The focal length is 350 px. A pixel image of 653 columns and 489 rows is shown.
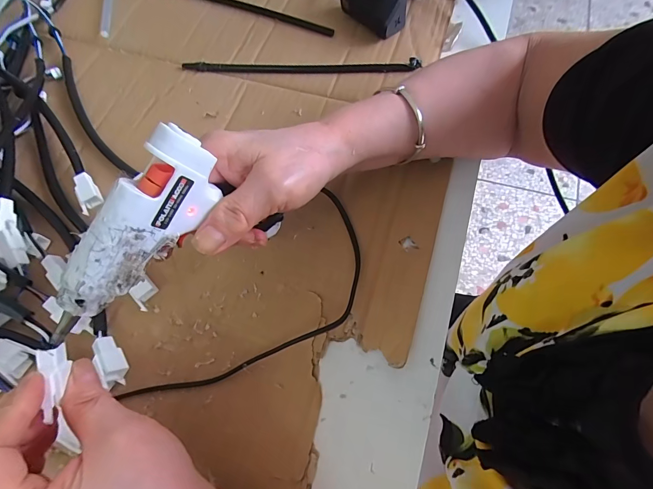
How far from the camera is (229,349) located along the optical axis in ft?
0.839

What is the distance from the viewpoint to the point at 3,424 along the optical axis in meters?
0.151

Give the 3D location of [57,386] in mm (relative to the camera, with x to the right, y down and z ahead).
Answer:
(-138, 73, 182)

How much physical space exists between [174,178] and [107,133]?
231 mm

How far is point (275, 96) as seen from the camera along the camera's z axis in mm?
355

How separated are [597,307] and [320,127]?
18.5 cm

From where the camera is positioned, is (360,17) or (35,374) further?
(360,17)

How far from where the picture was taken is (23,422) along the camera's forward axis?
0.157m

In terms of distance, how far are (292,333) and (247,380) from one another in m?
0.044

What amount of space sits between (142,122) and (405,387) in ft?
1.103

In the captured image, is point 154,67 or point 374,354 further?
point 154,67

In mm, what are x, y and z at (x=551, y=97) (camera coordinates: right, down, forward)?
(154, -100, 240)

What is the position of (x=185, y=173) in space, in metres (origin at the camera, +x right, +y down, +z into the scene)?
(-0.069, -0.035, 0.173)

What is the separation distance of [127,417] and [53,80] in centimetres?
37.2

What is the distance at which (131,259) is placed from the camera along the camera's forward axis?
175 millimetres

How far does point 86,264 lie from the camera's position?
0.166 m

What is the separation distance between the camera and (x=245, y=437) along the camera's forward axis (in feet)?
0.767

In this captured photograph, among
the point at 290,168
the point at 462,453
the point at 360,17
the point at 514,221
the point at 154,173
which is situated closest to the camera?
the point at 154,173

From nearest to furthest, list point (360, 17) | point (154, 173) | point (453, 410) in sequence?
point (154, 173), point (453, 410), point (360, 17)

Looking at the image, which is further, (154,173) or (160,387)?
(160,387)

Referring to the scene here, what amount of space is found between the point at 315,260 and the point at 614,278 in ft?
0.611

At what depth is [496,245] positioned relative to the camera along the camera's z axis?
3.650 ft

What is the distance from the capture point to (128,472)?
0.524 ft
